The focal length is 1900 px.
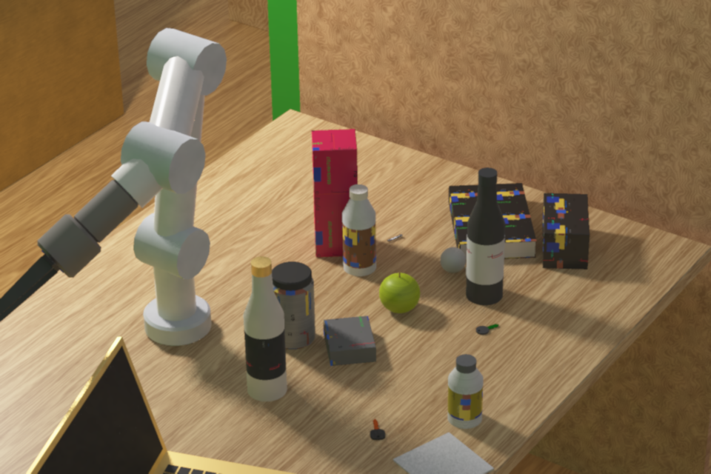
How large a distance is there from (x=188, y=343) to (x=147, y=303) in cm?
14.1

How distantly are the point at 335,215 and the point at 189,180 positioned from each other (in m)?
0.525

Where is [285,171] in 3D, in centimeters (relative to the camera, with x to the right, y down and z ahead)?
(-12.6, -11.8, 342.1)

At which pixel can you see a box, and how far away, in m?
(349, 341), 2.930 m

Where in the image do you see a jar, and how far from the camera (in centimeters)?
(295, 302), 290.8 centimeters

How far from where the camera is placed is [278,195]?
3.352 m

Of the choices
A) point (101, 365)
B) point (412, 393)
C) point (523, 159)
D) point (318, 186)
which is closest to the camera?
point (101, 365)

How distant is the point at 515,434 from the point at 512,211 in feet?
1.855

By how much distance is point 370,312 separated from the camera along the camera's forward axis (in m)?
3.043

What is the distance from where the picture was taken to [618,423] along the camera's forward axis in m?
3.568

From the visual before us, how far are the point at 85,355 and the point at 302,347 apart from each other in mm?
338

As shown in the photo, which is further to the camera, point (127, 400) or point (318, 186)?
point (318, 186)

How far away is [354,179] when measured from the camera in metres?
3.102

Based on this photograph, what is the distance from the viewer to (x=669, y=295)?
3090 mm

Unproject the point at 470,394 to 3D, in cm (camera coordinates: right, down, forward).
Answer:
(16.7, 22.8, 275.6)

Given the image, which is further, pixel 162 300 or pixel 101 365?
pixel 162 300

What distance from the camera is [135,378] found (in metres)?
2.673

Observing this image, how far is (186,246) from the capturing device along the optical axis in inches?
113.66

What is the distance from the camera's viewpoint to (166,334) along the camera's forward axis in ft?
9.706
